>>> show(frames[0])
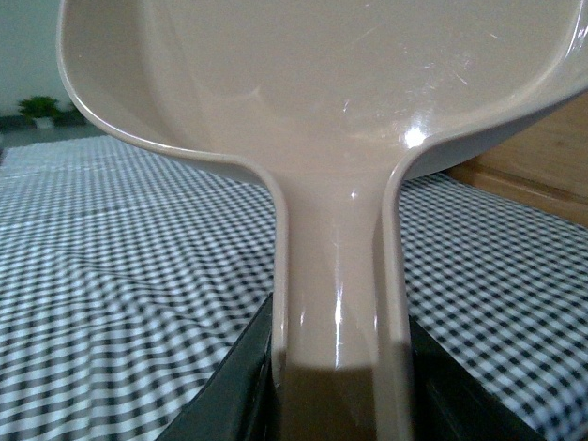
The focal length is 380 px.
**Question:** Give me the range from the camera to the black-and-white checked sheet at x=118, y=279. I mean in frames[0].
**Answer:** about 57.1 cm

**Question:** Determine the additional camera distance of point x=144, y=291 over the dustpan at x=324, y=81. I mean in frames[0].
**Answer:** about 36.7 cm

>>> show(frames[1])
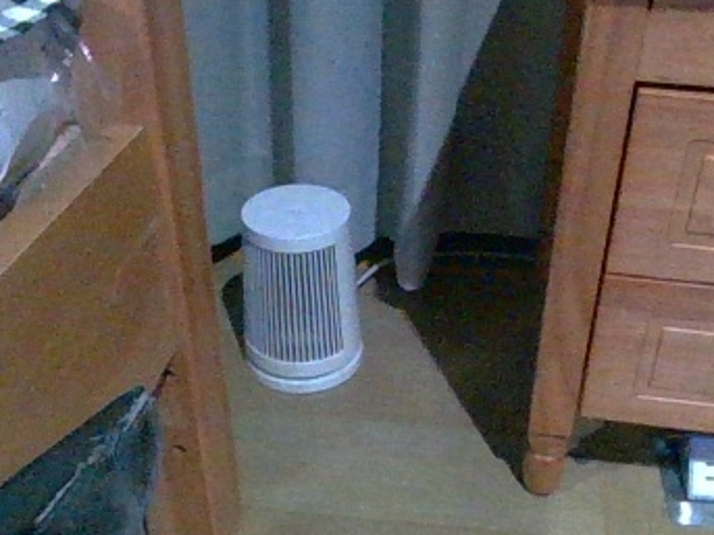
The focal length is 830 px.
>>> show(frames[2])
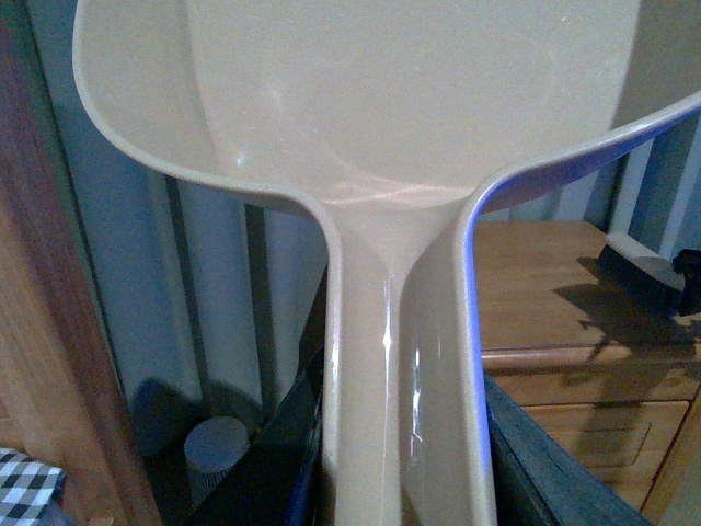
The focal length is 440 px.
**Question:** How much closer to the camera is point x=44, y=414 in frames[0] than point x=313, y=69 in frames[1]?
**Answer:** 46.3 cm

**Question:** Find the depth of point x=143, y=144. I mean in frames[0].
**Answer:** about 11.1 cm

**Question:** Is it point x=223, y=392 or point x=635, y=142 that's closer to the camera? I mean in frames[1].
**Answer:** point x=635, y=142

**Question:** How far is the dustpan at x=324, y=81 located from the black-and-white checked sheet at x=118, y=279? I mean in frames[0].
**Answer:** about 51.1 cm

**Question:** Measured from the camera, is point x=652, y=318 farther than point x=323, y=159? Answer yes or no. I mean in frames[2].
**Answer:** yes

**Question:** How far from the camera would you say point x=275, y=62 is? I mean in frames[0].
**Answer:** about 18.3 cm

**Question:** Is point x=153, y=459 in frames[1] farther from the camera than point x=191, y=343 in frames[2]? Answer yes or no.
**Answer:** no

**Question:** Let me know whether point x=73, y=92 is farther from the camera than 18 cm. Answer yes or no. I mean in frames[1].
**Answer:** yes

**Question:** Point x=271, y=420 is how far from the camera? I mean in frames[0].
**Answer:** about 7.1 cm

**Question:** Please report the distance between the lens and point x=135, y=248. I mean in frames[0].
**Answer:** about 66.2 cm

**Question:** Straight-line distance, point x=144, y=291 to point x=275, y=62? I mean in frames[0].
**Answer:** about 45.2 cm

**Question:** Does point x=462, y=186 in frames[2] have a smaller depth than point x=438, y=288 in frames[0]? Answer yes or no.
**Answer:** yes

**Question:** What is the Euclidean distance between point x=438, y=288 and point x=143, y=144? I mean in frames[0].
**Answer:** about 53.6 cm

